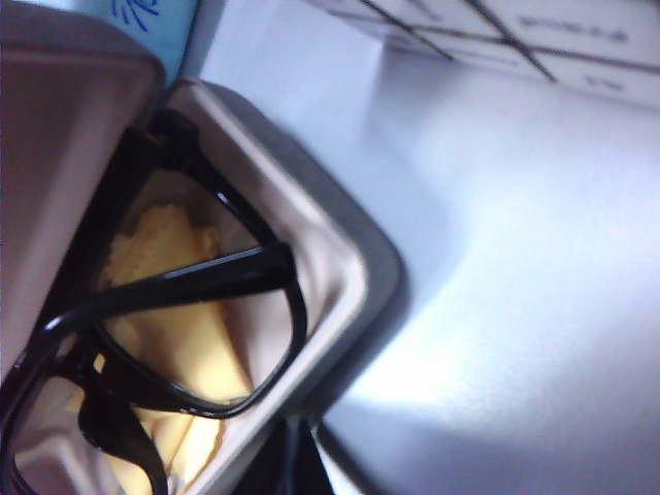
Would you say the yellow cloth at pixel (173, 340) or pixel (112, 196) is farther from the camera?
The yellow cloth at pixel (173, 340).
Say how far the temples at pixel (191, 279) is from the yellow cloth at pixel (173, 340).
Approximately 3.5 cm.
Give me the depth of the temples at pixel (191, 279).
Approximately 7.7 cm.
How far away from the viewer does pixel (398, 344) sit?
Approximately 8.6 cm.
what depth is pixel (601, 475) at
Approximately 6.4 cm.
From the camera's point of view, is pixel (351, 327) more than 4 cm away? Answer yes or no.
Yes.
